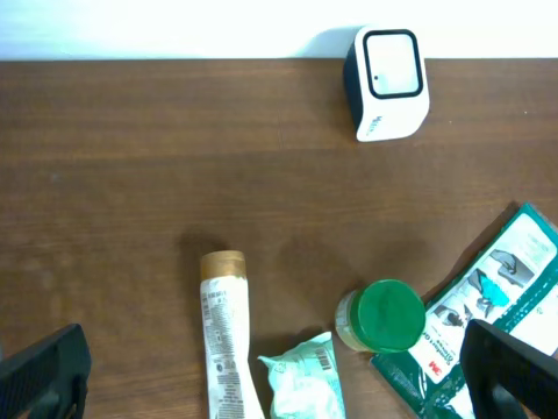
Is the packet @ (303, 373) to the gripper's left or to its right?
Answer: Horizontally, the packet @ (303, 373) is offset from the gripper to the right.
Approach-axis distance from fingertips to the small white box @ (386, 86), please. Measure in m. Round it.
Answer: The along-axis distance from the fingertips to the small white box works out to 0.41 metres.
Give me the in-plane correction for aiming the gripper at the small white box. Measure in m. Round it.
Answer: The alignment correction needed for the small white box in the end effector's frame is 0.13 metres to the right and 0.01 metres up.
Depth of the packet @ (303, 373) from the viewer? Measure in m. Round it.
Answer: The packet @ (303, 373) sits 0.37 metres from the camera.
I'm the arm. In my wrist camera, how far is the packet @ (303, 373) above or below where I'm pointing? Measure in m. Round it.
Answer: In the tool frame, the up-or-down offset from the tool line to the packet @ (303, 373) is 0.23 metres down.
